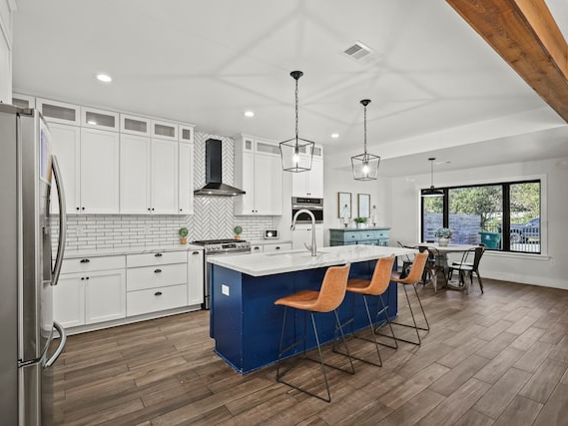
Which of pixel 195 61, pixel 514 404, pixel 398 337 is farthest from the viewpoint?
pixel 398 337

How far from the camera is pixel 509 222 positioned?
6.62 m

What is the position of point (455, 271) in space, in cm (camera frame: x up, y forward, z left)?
(-129, 711, -375)

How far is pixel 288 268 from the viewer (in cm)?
251

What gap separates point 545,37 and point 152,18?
270cm

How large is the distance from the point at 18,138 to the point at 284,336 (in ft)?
7.90

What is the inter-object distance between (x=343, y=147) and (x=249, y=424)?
512 cm

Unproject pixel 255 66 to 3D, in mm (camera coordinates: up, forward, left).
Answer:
(1349, 2937, 269)

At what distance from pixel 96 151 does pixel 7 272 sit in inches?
122

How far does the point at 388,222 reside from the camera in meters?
8.56

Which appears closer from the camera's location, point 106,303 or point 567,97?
point 567,97

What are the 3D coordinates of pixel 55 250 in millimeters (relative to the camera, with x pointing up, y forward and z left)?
(-476, 3942, 2872)

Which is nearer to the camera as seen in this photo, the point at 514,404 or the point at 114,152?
the point at 514,404

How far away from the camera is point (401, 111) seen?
413cm

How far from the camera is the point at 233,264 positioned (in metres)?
2.65

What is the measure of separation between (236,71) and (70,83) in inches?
67.7

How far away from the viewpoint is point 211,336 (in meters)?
3.14

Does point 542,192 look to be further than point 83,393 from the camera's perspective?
Yes

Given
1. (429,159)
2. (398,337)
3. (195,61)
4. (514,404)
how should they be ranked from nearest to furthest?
(514,404)
(195,61)
(398,337)
(429,159)

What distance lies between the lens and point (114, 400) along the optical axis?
2.27 meters

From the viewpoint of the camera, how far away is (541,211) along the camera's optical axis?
606 cm

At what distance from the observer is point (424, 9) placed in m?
2.16

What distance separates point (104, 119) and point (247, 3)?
272 centimetres
